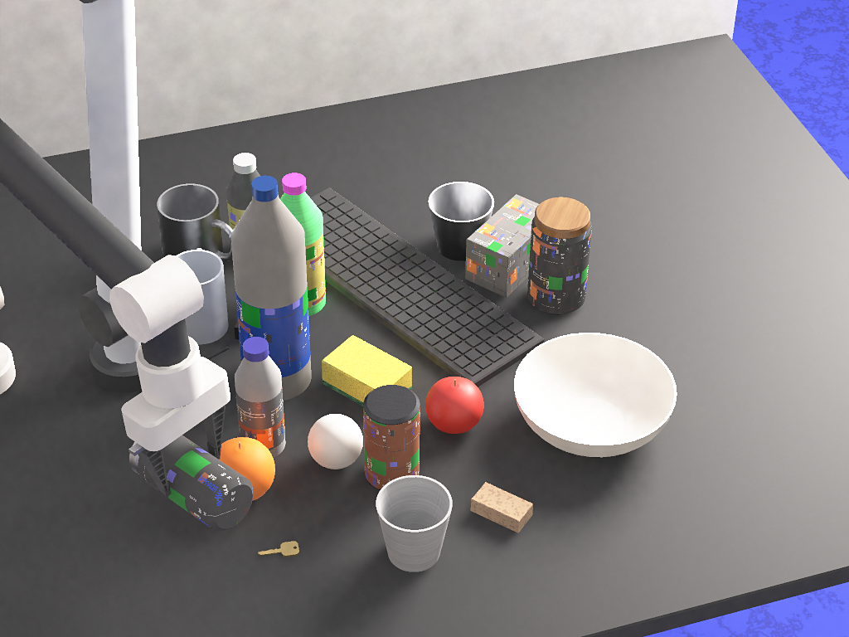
Checking: how far is the jar at pixel 201,484 from my camera right now? Answer in a sentence.
=> From the lens, the jar at pixel 201,484 is about 1.91 m away.
Distance of the bottle at pixel 273,284 from the lens? Answer in a sentence.
=> Measured from the camera, the bottle at pixel 273,284 is 2.12 m away.
How much distance lies between the bottle at pixel 273,284 and point 230,271, point to point? Answer in a sentence.
=> A string stretched from the bottle at pixel 273,284 to point 230,271 would measure 0.33 m.
What is the Euclidean distance between point 11,316 and point 361,285? Answer in a sentence.
=> The segment joining point 11,316 and point 361,285 has a length of 0.47 m.
Please verify whether the lens is less than 3.9 m from point 11,316. Reply YES or NO.
=> YES.
